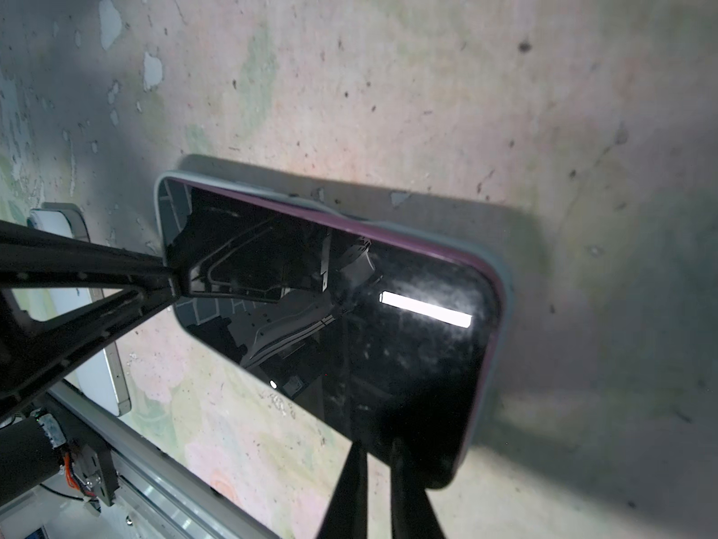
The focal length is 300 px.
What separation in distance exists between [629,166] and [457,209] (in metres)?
0.038

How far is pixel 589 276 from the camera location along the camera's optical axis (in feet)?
0.239

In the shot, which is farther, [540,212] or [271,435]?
[271,435]

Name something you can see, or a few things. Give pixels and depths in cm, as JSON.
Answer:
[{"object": "phone", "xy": [356, 327], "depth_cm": 10.1}]

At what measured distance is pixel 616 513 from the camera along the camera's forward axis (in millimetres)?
79

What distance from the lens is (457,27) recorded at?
3.05 inches

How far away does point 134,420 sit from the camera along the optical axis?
24.5cm

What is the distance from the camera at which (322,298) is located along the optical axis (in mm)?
107

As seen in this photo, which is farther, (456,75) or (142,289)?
(142,289)

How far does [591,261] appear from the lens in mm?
72

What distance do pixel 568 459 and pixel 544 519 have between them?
2.4 cm

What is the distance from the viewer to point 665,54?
2.34 inches

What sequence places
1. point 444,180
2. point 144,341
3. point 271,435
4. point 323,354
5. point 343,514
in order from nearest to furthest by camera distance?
point 343,514, point 444,180, point 323,354, point 271,435, point 144,341

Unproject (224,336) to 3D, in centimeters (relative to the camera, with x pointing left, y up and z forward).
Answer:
(6.3, -3.0, 14.5)

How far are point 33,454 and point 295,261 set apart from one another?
0.373m

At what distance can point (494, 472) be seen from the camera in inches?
3.78

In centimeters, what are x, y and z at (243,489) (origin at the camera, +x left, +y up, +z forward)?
(6.9, -12.4, 18.2)

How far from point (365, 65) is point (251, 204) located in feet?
0.196
